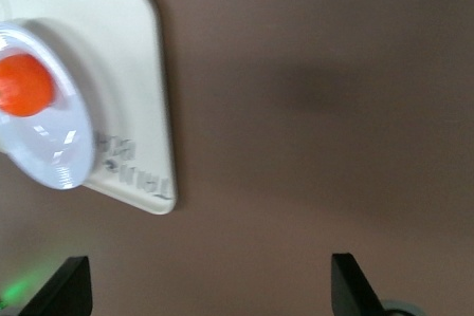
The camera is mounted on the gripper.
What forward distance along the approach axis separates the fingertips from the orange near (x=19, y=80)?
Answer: About 31.6 centimetres.
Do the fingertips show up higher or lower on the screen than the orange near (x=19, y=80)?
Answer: Lower.
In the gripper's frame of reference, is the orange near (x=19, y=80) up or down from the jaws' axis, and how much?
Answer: 5.9 centimetres up.
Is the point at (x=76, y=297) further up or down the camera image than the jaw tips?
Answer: Down.
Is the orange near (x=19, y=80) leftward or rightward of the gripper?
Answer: Left.
